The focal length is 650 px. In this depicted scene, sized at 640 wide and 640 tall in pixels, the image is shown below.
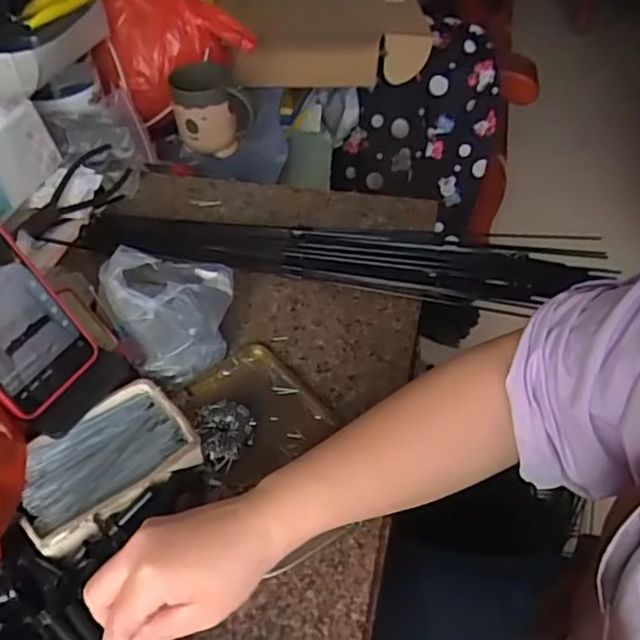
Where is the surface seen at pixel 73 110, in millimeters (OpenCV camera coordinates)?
(-289, -247, 767)

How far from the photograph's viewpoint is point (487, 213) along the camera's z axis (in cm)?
148.9

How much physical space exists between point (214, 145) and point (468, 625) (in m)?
0.648

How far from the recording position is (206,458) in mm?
494

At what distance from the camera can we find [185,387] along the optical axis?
54.9cm

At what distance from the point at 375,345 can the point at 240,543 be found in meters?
0.255

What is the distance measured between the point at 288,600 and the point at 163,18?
2.384 ft

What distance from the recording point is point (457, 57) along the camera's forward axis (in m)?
1.279

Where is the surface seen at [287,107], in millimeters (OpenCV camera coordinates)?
(-58, -380, 1169)

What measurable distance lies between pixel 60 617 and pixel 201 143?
625 mm

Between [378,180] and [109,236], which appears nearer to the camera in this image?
[109,236]

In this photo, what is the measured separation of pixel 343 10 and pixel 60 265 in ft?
2.206

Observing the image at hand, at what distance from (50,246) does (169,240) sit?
0.391 feet

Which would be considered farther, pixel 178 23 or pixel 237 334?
pixel 178 23

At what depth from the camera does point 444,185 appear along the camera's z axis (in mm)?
1405

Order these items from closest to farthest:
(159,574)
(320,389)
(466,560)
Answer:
1. (159,574)
2. (320,389)
3. (466,560)

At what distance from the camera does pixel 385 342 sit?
58.3 cm

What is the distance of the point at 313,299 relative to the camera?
0.623 metres

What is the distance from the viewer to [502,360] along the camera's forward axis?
40.6 centimetres

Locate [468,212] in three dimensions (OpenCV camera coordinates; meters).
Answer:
(0.333, -0.242, 1.463)

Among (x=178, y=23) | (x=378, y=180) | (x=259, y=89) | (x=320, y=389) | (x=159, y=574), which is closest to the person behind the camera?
(x=159, y=574)

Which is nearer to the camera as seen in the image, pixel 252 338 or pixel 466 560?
pixel 252 338

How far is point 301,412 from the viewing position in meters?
0.531
